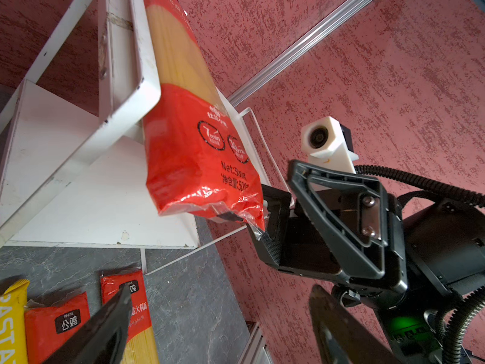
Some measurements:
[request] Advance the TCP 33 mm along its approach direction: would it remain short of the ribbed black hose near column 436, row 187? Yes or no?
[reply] Yes
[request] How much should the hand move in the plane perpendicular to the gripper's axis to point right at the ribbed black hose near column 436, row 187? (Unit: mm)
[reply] Right by 151 mm, up by 20 mm
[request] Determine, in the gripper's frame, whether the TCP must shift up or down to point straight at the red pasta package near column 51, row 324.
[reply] Down
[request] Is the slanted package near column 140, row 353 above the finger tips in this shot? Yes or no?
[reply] No
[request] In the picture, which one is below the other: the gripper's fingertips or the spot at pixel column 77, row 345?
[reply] The spot at pixel column 77, row 345
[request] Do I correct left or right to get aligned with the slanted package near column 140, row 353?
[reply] Left
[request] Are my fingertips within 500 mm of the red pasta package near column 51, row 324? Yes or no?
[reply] Yes
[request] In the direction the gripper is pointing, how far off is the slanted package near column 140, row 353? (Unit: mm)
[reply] 130 mm
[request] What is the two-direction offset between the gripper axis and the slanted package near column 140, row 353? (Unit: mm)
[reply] Left by 140 mm, down by 328 mm
